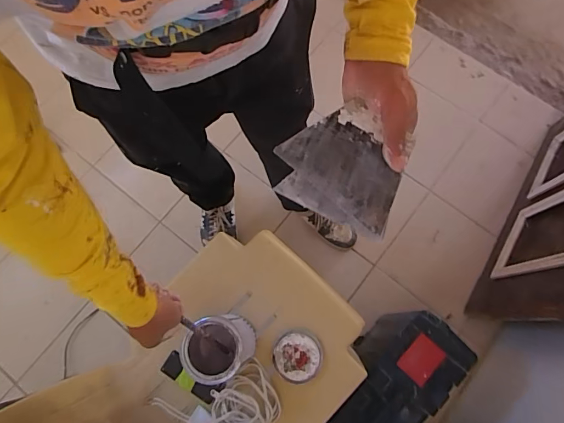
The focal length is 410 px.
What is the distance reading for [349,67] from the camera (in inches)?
16.60

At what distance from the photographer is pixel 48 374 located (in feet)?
4.03

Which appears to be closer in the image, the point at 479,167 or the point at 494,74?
the point at 479,167

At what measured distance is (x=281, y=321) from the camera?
0.80 meters

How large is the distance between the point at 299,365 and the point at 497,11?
182.6cm

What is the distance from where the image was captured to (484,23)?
177.7 centimetres

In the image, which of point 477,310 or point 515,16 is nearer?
point 477,310

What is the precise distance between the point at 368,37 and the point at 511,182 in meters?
1.16

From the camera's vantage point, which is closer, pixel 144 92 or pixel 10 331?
pixel 144 92

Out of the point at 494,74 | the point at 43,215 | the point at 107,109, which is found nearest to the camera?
the point at 43,215

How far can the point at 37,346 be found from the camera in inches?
49.19

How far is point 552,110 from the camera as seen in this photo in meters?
1.43

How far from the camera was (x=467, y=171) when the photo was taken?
1352 millimetres

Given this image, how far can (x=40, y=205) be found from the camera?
1.149ft

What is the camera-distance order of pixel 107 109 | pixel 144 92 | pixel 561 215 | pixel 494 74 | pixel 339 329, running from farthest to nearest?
pixel 494 74
pixel 561 215
pixel 339 329
pixel 107 109
pixel 144 92

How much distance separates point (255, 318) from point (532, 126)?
121.1 cm

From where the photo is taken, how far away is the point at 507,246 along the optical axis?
1.15 metres

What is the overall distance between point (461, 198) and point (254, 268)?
84.1cm

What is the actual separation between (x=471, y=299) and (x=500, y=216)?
29.3 centimetres

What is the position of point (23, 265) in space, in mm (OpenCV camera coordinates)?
(-829, 173, 1302)

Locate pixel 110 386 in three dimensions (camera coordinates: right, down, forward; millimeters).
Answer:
(-308, 315, 730)

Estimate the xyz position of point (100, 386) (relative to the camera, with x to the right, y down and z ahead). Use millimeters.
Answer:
(-319, 307, 714)

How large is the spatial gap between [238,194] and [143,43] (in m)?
0.92
